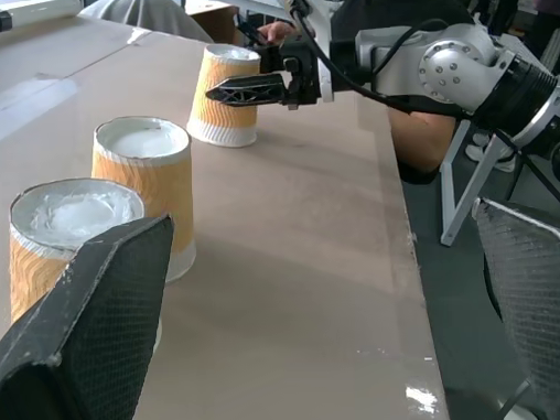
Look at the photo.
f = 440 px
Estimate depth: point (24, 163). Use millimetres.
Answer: I'd say 368 mm.
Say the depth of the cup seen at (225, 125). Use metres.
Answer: Depth: 0.447 m.
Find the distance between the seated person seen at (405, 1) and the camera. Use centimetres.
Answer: I'd estimate 86.2 cm.
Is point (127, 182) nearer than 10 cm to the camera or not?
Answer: No.
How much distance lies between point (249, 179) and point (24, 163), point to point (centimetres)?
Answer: They're about 19.5 cm apart.
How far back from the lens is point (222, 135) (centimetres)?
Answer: It's roughly 45.3 cm from the lens.
